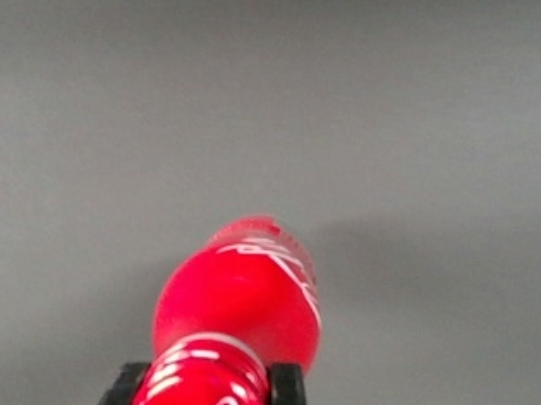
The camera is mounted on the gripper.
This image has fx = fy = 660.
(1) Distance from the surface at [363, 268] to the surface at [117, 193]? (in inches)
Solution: 6.1 inches
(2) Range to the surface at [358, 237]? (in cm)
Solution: 40.3 centimeters
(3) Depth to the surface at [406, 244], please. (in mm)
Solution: 403 millimeters
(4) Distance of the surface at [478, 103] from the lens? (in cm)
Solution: 40.3 centimeters
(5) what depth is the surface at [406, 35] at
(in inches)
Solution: 15.8 inches
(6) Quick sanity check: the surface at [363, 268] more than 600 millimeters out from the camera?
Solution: no
